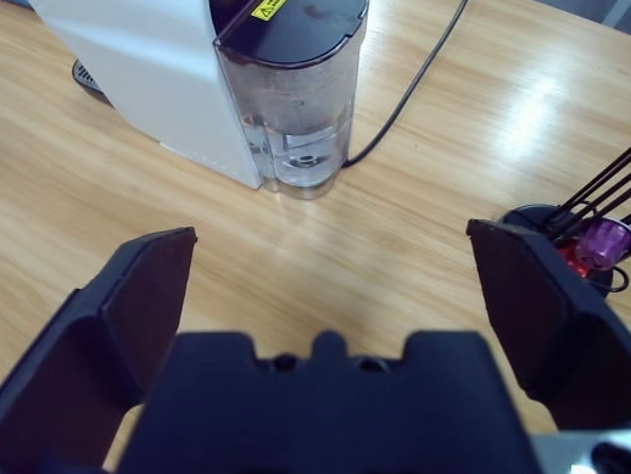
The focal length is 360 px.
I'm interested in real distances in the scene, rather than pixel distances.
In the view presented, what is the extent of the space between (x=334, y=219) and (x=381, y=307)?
0.320 feet

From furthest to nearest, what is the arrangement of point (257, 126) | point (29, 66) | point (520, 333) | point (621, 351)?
point (29, 66)
point (257, 126)
point (520, 333)
point (621, 351)

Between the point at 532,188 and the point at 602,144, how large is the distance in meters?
0.10

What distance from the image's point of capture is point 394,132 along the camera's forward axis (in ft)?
1.30

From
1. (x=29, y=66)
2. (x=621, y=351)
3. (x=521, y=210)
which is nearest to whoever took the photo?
(x=621, y=351)

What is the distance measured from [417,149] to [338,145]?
0.11 metres

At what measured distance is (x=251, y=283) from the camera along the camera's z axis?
0.34m

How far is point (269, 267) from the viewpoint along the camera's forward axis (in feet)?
1.12

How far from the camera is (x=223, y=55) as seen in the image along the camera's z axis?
22.8 centimetres

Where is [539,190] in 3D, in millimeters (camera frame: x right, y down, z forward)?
(228, -47, 362)

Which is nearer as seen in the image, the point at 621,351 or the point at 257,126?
the point at 621,351

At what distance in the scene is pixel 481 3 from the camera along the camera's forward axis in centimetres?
47.5

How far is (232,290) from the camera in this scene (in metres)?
0.33

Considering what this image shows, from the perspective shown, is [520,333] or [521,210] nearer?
[520,333]

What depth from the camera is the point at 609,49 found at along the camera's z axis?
43.7 cm

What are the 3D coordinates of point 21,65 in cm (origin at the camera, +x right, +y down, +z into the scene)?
(-36.7, -21.5, 46.2)

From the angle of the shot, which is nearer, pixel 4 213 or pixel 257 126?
pixel 257 126

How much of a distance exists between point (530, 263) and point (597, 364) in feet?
0.09

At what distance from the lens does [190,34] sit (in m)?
0.23

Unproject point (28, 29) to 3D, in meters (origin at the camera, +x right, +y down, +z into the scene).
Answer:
(-0.380, -0.274, 0.488)

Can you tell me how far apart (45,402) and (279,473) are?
50 millimetres

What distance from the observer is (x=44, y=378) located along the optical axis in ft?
0.22

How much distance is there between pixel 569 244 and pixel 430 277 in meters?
0.11
